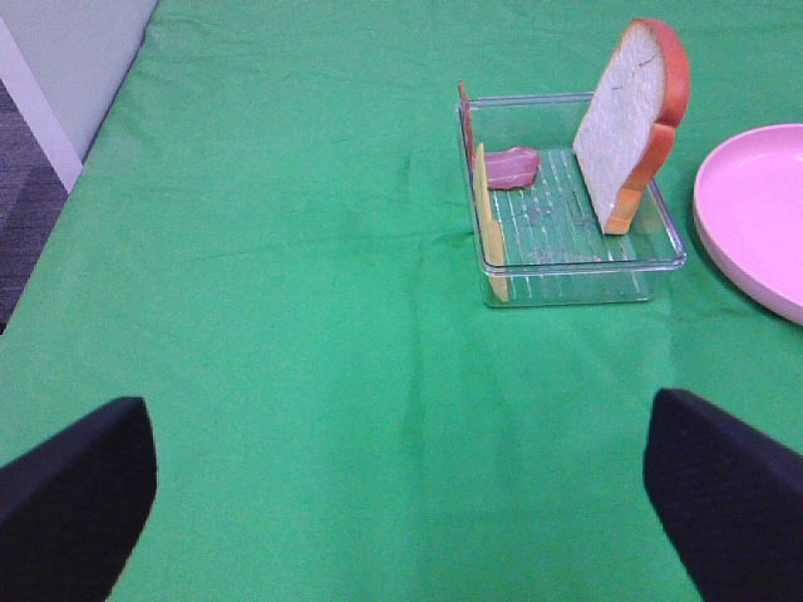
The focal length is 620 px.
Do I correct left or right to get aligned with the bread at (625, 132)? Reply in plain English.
Right, as far as I can tell.
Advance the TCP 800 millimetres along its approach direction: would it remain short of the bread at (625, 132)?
No
